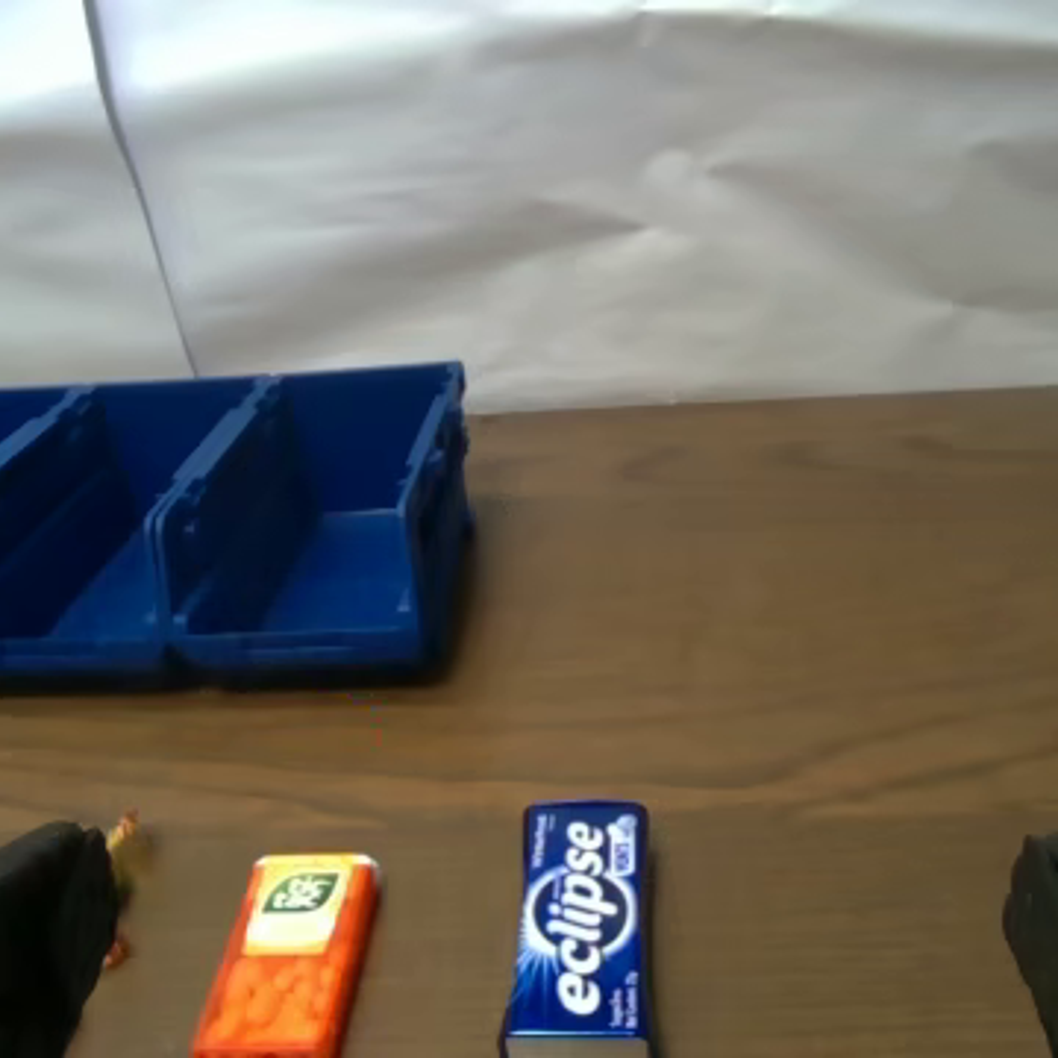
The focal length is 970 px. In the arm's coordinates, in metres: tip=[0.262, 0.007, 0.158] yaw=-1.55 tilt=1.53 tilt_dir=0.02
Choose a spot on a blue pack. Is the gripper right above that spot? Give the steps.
Blue pack: at (580, 988)
Going straight down, the gripper lands: below the picture
Offset right in the picture ≈ -0.010 m
Offset up in the picture ≈ 0.077 m
Picture right, in the arm's axes = (cos(yaw), sin(yaw)) = (cos(-1.55), sin(-1.55)) = (0.021, -1.000)
Picture up, in the arm's axes = (-sin(yaw), cos(yaw)) = (1.000, 0.021)
Move = offset right × picture right + offset up × picture up = -0.010 × (0.021, -1.000) + 0.077 × (1.000, 0.021) = (0.077, 0.012) m
New position = tip + move = (0.262, 0.007) + (0.077, 0.012) = (0.339, 0.019) m
Length of the move = √(0.077² + 0.012²) = 0.078 m
Lined up (within 0.02 m)? 0.078 ≥ 0.02, so no
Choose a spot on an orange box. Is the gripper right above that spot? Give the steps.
Orange box: at (277, 1000)
Going straight down, the gripper lands: below the picture
Offset right in the picture ≈ -0.093 m
Offset up in the picture ≈ 0.085 m
Picture right, in the arm's axes = (cos(yaw), sin(yaw)) = (cos(-1.55), sin(-1.55)) = (0.021, -1.000)
Picture up, in the arm's axes = (-sin(yaw), cos(yaw)) = (1.000, 0.021)
Move = offset right × picture right + offset up × picture up = -0.093 × (0.021, -1.000) + 0.085 × (1.000, 0.021) = (0.083, 0.095) m
New position = tip + move = (0.262, 0.007) + (0.083, 0.095) = (0.345, 0.102) m
Length of the move = √(0.083² + 0.095²) = 0.126 m
Lined up (within 0.02 m)? 0.126 ≥ 0.02, so no
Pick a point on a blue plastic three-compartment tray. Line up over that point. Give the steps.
Blue plastic three-compartment tray: at (213, 524)
Going straight down, the gripper lands: below the picture
Offset right in the picture ≈ -0.160 m
Offset up in the picture ≈ 0.268 m
Picture right, in the arm's axes = (cos(yaw), sin(yaw)) = (cos(-1.55), sin(-1.55)) = (0.021, -1.000)
Picture up, in the arm's axes = (-sin(yaw), cos(yaw)) = (1.000, 0.021)
Move = offset right × picture right + offset up × picture up = -0.160 × (0.021, -1.000) + 0.268 × (1.000, 0.021) = (0.265, 0.166) m
New position = tip + move = (0.262, 0.007) + (0.265, 0.166) = (0.527, 0.173) m
Length of the move = √(0.265² + 0.166²) = 0.313 m
Lined up to begin with (within 0.02 m)? 0.313 ≥ 0.02, so no
